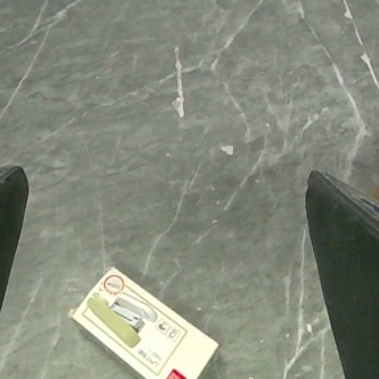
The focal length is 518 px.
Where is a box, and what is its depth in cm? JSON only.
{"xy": [142, 337], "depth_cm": 41.0}
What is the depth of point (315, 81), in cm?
59.3
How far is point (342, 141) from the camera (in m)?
0.55
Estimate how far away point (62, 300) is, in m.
0.47
